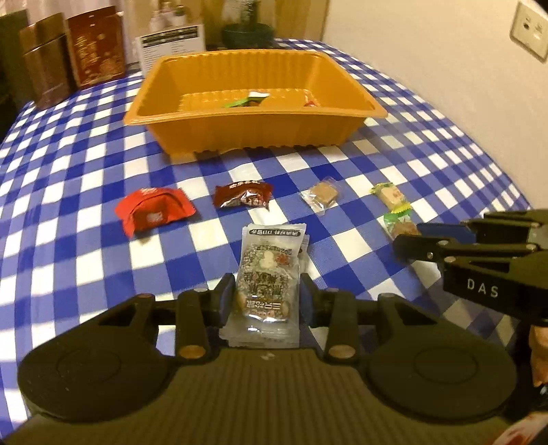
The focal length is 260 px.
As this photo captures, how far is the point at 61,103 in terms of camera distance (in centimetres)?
35.7

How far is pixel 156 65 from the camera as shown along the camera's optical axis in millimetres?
300

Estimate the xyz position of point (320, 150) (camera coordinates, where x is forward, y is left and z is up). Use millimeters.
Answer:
(292, -63, 78)

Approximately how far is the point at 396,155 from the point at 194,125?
256 millimetres

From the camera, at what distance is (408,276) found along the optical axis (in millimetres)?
196

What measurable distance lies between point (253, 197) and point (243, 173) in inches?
1.75

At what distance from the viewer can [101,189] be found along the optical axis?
0.232 meters

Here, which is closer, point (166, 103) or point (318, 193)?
point (318, 193)

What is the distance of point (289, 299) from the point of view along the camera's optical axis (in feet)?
0.456

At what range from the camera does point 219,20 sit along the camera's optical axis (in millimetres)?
493

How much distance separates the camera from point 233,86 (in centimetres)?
37.3

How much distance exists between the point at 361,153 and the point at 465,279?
228 mm

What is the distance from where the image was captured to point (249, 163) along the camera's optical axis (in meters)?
0.270

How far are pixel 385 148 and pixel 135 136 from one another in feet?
1.095

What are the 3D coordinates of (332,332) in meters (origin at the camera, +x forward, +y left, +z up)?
(0.069, -0.020, -0.035)

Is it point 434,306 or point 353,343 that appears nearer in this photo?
point 353,343

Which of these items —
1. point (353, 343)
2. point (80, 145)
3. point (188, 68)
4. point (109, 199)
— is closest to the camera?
point (353, 343)
